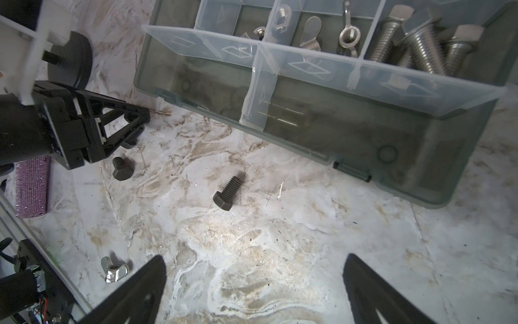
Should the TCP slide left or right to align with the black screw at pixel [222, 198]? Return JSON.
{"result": "left"}
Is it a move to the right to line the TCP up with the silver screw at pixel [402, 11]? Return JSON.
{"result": true}
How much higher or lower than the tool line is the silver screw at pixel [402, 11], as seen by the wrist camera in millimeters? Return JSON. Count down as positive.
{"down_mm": -120}
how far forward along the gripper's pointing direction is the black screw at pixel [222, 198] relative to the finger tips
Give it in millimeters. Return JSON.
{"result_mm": 96}
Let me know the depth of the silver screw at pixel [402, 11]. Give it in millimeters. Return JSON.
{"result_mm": 135}
